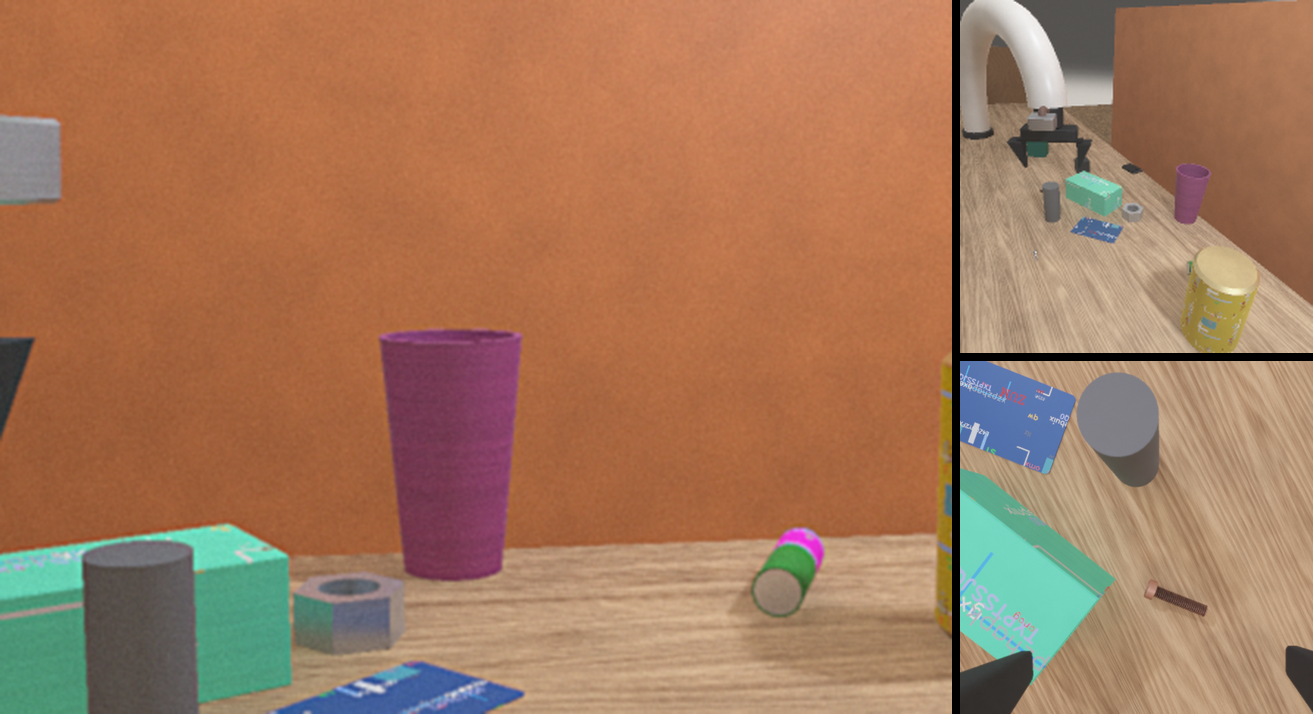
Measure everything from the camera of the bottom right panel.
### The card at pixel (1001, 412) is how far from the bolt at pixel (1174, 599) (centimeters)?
16.4

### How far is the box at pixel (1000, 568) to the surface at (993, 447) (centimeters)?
9.1

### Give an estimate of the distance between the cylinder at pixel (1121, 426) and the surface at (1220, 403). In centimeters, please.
10.0

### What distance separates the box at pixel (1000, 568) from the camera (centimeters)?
12.6

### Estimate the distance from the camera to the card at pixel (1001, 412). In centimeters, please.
17.1

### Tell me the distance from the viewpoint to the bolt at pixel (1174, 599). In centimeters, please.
15.7

